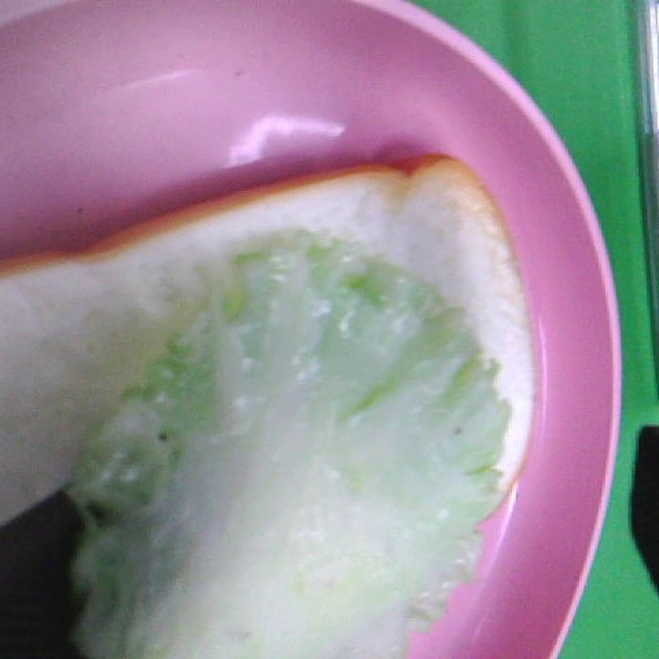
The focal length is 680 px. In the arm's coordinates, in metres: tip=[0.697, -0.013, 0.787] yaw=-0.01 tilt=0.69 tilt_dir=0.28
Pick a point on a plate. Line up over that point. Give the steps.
Plate: at (120, 113)
Where the gripper would land: (317, 430)
Gap right in the image ≈ -0.032 m
Gap up in the image ≈ 0.063 m
Image right, in the arm's axes = (cos(yaw), sin(yaw)) = (cos(-0.01), sin(-0.01)) = (1.000, -0.010)
Image up, in the arm's axes = (-sin(yaw), cos(yaw)) = (0.010, 1.000)
Move = gap right · image right + gap up · image up = -0.032 · (1.000, -0.010) + 0.063 · (0.010, 1.000) = (-0.031, 0.063) m
Target = tip + move = (0.697, -0.013) + (-0.031, 0.063) = (0.666, 0.050) m
Length of the move = √((-0.031)² + 0.063²) = 0.070 m
Already lined up (within 0.02 m)? 0.070 ≥ 0.02, so no
